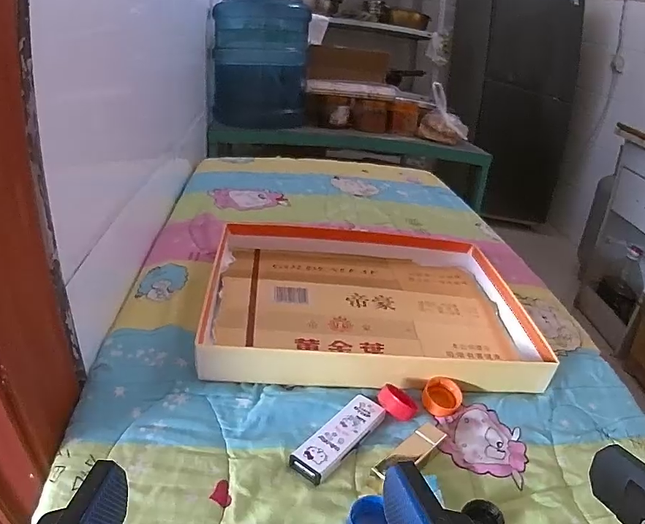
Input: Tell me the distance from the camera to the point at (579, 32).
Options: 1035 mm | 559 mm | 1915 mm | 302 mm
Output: 1915 mm
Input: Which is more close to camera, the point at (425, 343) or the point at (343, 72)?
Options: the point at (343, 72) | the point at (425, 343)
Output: the point at (425, 343)
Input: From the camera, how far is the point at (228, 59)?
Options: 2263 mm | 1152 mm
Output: 1152 mm
